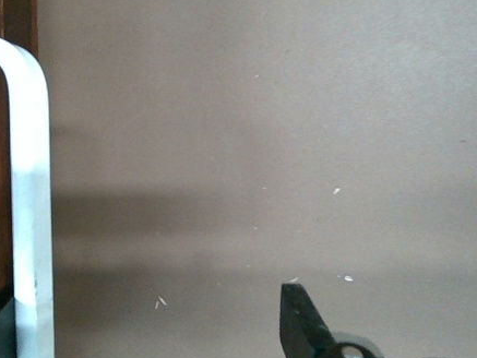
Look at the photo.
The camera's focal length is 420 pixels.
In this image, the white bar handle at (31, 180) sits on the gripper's left.
